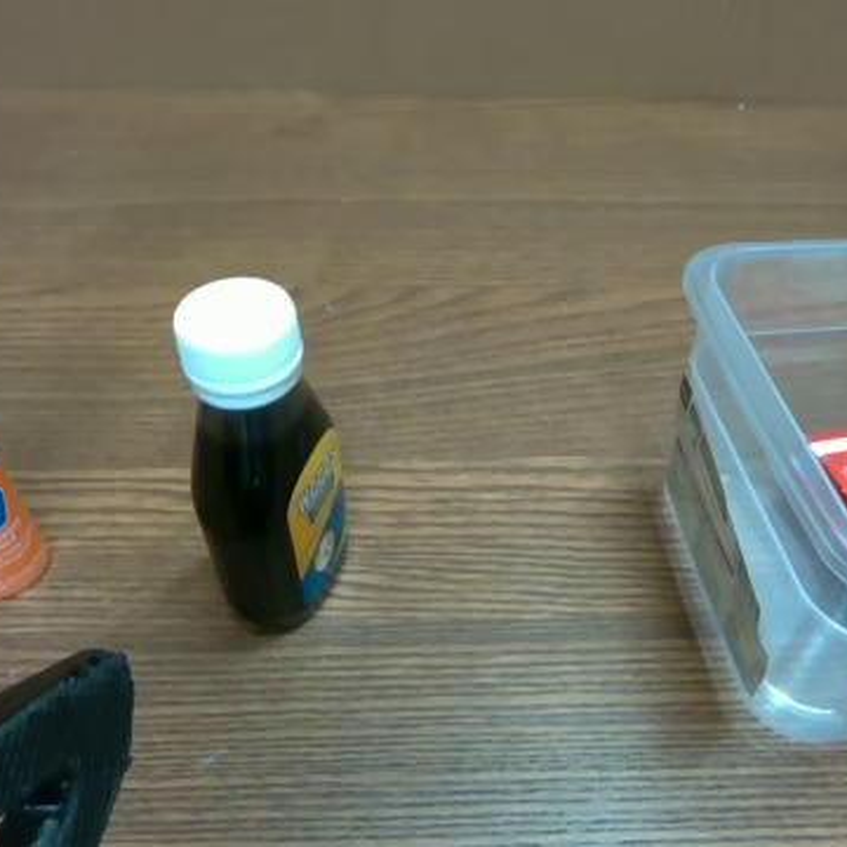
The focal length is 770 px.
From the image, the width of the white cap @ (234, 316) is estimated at 0.03m.
